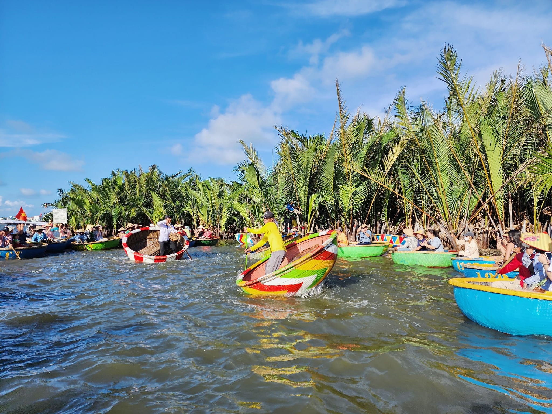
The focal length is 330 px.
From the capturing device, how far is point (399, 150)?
49.2ft

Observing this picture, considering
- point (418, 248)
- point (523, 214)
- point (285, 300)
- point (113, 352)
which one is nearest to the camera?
point (113, 352)

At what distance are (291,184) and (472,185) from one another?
26.2 ft

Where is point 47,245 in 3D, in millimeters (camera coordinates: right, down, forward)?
(-11681, 1976, 17078)

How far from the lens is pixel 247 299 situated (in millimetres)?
7492

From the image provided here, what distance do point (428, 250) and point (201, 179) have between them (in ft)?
74.9

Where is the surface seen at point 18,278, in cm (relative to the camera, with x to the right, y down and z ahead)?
(-810, 226, 1052)

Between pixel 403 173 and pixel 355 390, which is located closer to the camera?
pixel 355 390

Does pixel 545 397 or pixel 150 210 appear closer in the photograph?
pixel 545 397

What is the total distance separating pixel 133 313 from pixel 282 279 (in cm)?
308

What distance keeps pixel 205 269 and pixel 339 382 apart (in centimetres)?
869

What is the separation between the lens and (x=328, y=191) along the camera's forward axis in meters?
15.9

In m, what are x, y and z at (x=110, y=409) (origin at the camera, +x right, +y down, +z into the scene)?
(-1.69, 2.07, 3.42)

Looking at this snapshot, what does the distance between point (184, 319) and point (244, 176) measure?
37.5ft

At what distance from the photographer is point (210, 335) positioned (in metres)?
5.34

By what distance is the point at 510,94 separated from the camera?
1266cm

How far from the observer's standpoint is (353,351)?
15.1 ft

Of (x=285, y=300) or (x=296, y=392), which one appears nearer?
(x=296, y=392)

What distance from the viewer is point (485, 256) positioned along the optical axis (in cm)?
978

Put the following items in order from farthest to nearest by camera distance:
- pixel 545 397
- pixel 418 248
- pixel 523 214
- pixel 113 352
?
pixel 523 214 > pixel 418 248 > pixel 113 352 > pixel 545 397

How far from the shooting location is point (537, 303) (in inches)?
185

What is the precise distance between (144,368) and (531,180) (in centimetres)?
1363

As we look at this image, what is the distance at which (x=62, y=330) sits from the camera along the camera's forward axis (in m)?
5.71
